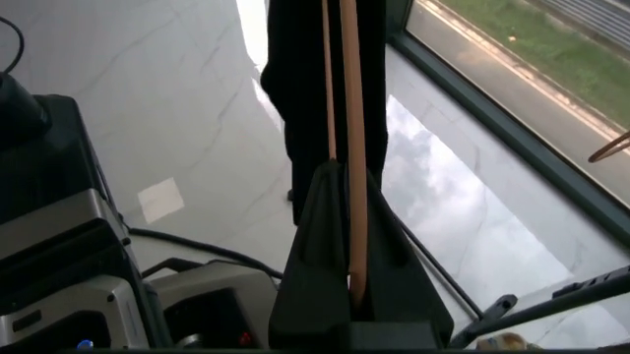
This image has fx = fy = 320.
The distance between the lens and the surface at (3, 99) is 39.1 cm.
